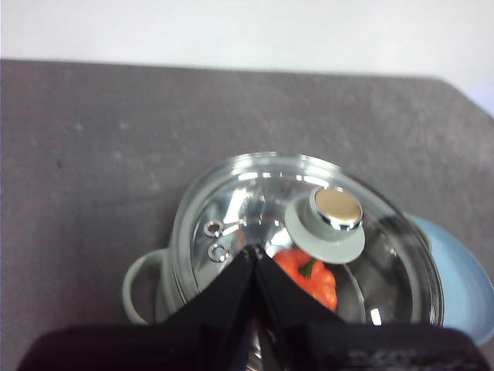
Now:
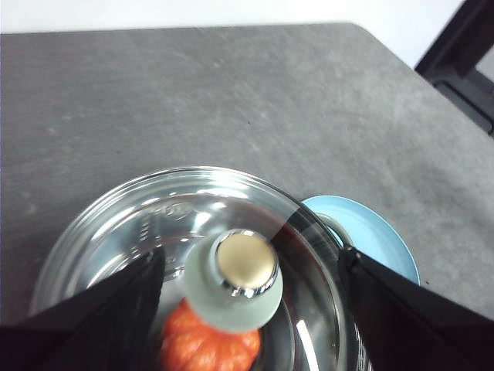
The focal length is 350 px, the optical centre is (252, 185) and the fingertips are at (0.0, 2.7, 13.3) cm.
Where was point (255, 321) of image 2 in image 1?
[343, 256]
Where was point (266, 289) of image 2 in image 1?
[355, 228]
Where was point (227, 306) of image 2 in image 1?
[322, 240]
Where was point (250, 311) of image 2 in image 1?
[339, 248]
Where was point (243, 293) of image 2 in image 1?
[336, 226]
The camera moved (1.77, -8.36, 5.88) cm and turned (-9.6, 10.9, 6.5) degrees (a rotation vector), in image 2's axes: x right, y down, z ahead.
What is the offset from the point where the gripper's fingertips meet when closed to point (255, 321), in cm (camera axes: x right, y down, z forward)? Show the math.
In image 1: (343, 256)
Lens distortion: small
Corrected for the turn = (343, 256) rotated by (9.6, -10.9, -6.5) degrees = (277, 189)
Disparity in y = 189 - 321 = -132 px
Pixels from centre = 189 - 185 = 4 px
Depth = (focal length * move down - pixels from centre * move ahead) / disparity = (350 * (-8.36) - 4 * 5.88) / (-132) = (-2926 - 23.52) / (-132) = -2949.52 / (-132) = 22.3 cm
Right of the camera = (x - centre x) * depth / focal length = (255 - 252) * 22.3 / 350 = 0.2 cm
Down from the camera = (y - centre y) * depth / focal length = (321 - 185) * 22.3 / 350 = 8.7 cm
From the fingertips = (right, down, depth) - fingertips = (0.2, 8.7, 22.3) - (0.0, 2.7, 13.3) = (0.2, 6.0, 9.0) cm
Between the fingers? no
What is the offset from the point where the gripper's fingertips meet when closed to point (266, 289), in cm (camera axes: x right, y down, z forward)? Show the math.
In image 1: (355, 228)
Lens distortion: small
Corrected for the turn = (355, 228) rotated by (9.6, -10.9, -6.5) degrees = (286, 161)
Disparity in y = 161 - 289 = -128 px
Pixels from centre = 161 - 185 = -24 px
Depth = (focal length * move down - pixels from centre * move ahead) / disparity = (350 * (-8.36) - (-24) * 5.88) / (-128) = (-2926 - (-141.12)) / (-128) = -2784.88 / (-128) = 21.8 cm
Right of the camera = (x - centre x) * depth / focal length = (266 - 252) * 21.8 / 350 = 0.9 cm
Down from the camera = (y - centre y) * depth / focal length = (289 - 185) * 21.8 / 350 = 6.5 cm
From the fingertips = (right, down, depth) - fingertips = (0.9, 6.5, 21.8) - (0.0, 2.7, 13.3) = (0.9, 3.8, 8.5) cm
Between the fingers? no
